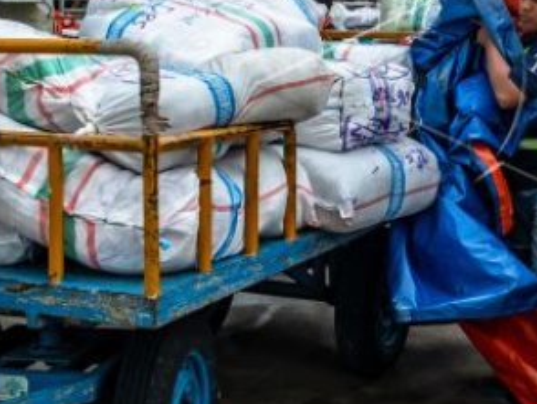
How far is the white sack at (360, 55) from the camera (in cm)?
495.7
